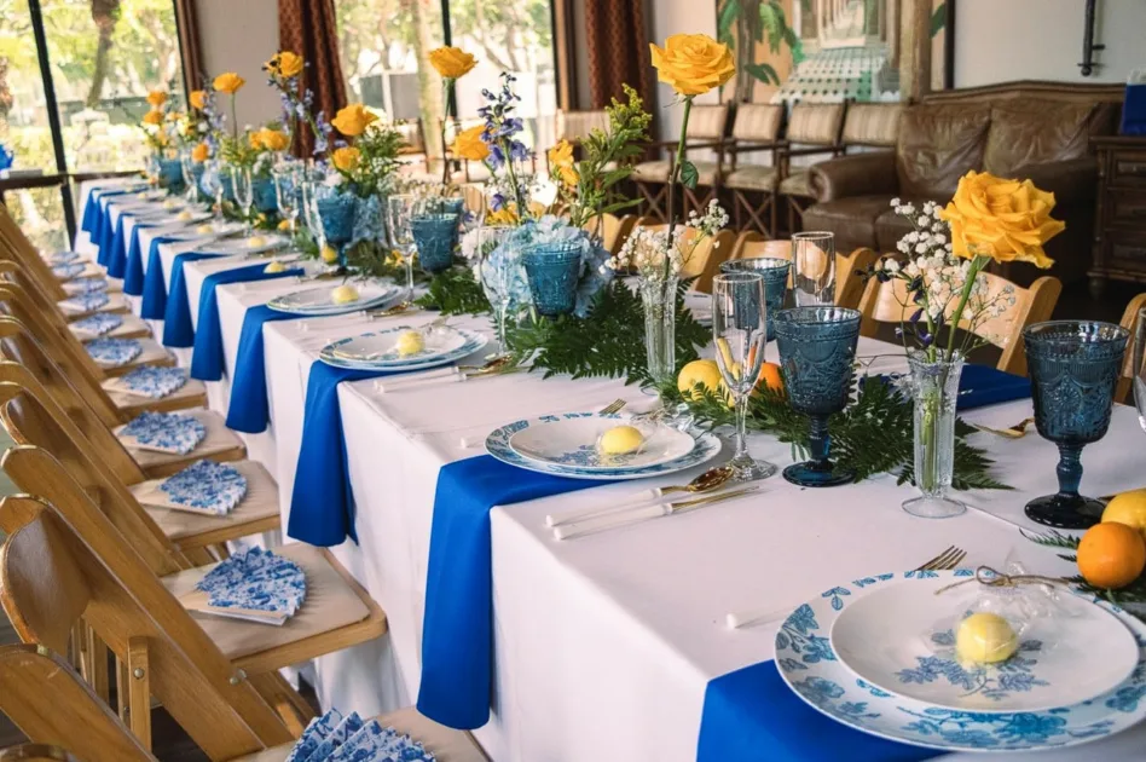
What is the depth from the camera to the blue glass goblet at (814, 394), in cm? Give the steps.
Edges: (818, 305), (818, 487)
True span parallel to the image plane ≈ 19.4 cm
Span in the image = 487 - 305 = 182 px
Focal length ≈ 1150 px
Distance = focal length · true span / span in the image = 1150 · 19.4 / 182 = 122.6 cm
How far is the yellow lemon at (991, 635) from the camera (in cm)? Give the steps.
Edges: (955, 638), (1018, 638)
True span parallel to the image plane ≈ 4.6 cm
Span in the image = 1018 - 955 = 63 px
Distance = focal length · true span / span in the image = 1150 · 4.6 / 63 = 84.0 cm
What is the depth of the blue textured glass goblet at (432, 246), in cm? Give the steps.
Edges: (436, 213), (436, 273)
True span parallel to the image plane ≈ 12.7 cm
Span in the image = 273 - 213 = 60 px
Distance = focal length · true span / span in the image = 1150 · 12.7 / 60 = 243.4 cm
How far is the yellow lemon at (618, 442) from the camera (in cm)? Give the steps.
Edges: (598, 442), (644, 437)
True span parallel to the image plane ≈ 5.5 cm
Span in the image = √((644 - 598)² + (442 - 437)²) = 46 px
Distance = focal length · true span / span in the image = 1150 · 5.5 / 46 = 137.5 cm
